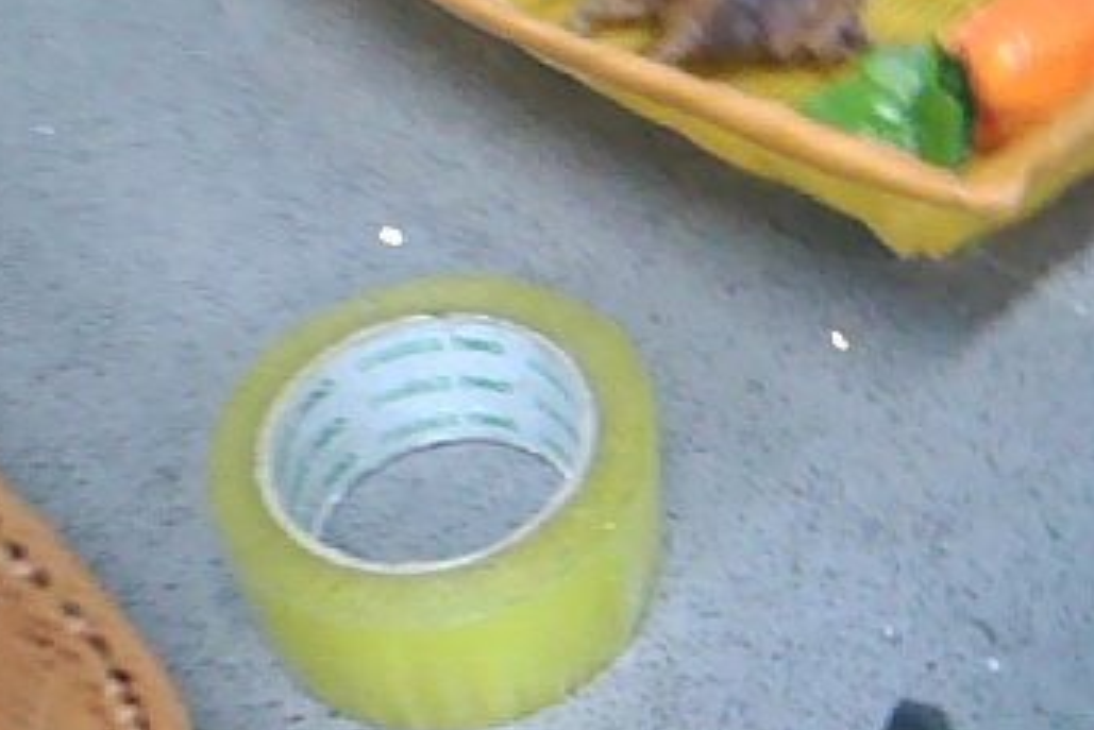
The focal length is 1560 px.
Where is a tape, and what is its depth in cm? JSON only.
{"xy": [435, 645], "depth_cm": 34.9}
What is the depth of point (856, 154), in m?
0.374
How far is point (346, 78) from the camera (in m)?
0.544
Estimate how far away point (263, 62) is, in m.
0.556
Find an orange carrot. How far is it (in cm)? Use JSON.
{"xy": [1038, 46], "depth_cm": 42.5}
